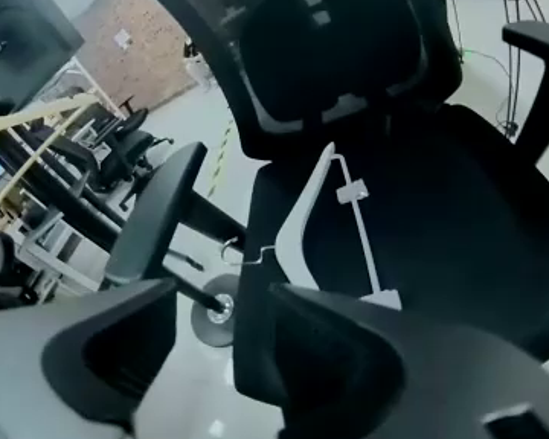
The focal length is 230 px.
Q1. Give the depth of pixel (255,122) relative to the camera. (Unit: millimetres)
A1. approx. 444 millimetres

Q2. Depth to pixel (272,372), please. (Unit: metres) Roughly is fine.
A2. approx. 0.27 metres

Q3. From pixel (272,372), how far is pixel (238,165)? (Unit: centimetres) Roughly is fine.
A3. approx. 133 centimetres

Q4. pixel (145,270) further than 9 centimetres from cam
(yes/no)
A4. yes

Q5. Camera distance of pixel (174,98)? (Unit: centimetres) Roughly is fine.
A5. approx. 351 centimetres

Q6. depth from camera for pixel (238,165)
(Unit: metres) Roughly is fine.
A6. approx. 1.47 metres

